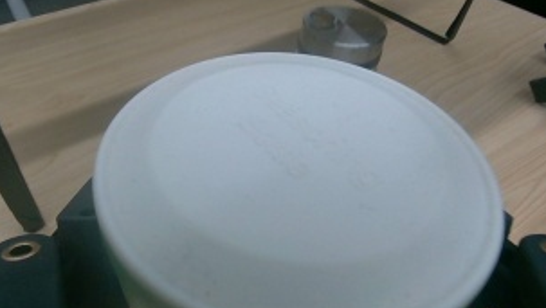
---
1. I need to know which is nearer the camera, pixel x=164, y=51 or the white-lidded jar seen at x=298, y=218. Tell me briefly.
Closer: the white-lidded jar seen at x=298, y=218
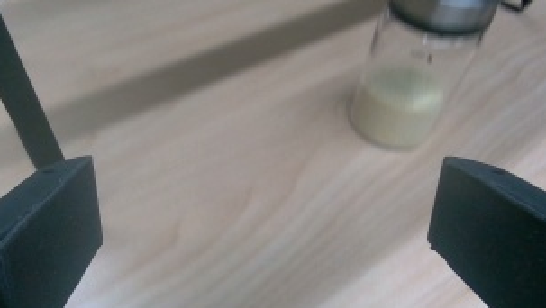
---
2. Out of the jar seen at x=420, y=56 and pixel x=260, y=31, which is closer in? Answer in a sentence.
The jar seen at x=420, y=56 is closest.
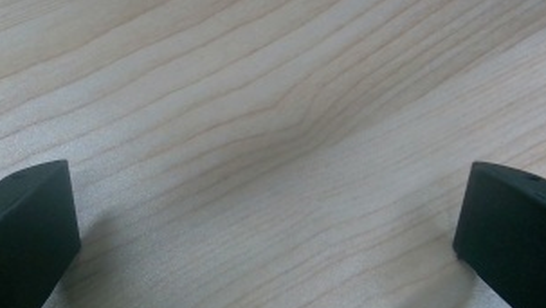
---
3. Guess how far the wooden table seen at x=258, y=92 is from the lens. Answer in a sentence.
The depth is 14.9 centimetres.
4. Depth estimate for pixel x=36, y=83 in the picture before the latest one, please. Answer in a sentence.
Pixel x=36, y=83 in the picture before the latest one sits about 31.6 centimetres away.
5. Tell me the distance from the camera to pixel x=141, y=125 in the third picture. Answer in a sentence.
That's 13.9 centimetres.
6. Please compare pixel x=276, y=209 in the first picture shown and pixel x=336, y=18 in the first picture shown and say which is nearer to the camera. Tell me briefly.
Pixel x=276, y=209 in the first picture shown, it seems.
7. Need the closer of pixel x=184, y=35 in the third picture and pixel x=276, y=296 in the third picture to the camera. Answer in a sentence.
Pixel x=276, y=296 in the third picture is closest.
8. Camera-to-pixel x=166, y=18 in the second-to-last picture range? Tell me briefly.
38.3 centimetres, roughly.
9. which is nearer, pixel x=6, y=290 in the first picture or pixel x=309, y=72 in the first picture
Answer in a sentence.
It looks like pixel x=6, y=290 in the first picture is nearer.
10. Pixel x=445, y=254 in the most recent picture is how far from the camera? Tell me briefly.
About 13.3 centimetres.
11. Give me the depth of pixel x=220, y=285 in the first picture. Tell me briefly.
Looks like 5.9 centimetres.
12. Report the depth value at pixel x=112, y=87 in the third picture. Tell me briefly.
Around 14.4 centimetres.
